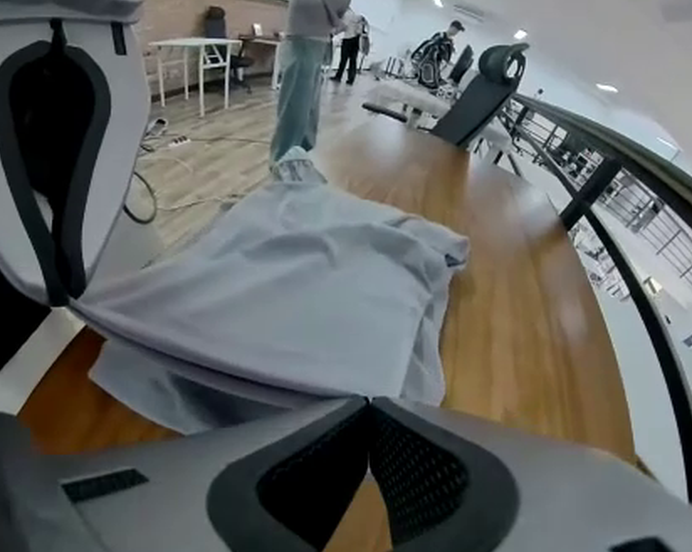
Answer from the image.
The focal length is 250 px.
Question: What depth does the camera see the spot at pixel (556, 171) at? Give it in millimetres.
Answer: 801 mm.

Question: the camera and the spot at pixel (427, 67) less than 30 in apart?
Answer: No.

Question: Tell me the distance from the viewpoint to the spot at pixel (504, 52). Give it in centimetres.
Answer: 62.0 cm.

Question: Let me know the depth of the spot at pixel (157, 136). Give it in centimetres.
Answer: 183.3 cm.

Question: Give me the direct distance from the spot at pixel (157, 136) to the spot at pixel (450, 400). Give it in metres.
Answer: 2.768 m.

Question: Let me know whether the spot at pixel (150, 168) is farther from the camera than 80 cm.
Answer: Yes.

